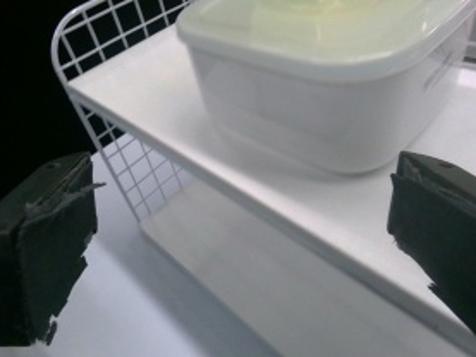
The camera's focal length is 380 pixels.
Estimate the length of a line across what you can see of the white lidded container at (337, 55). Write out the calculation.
Real size ~ 12.5 cm
Edges: (193, 64), (457, 64)
Size in the image = 457 - 193 = 264 px
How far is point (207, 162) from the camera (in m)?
0.199
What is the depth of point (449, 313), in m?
0.100
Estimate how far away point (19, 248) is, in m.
0.065
